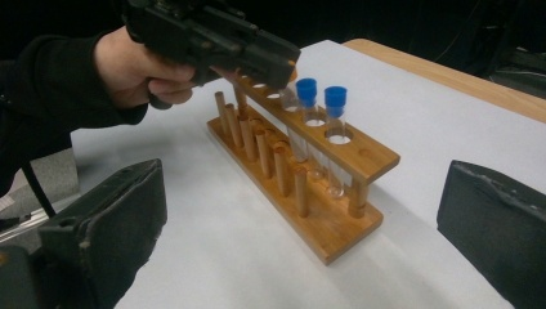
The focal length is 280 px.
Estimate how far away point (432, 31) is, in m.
1.32
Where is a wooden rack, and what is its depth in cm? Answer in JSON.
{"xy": [332, 222], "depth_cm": 24.6}
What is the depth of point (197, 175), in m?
0.32
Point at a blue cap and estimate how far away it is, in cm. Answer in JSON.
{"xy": [334, 93], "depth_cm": 20.1}
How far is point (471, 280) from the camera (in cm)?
21.3
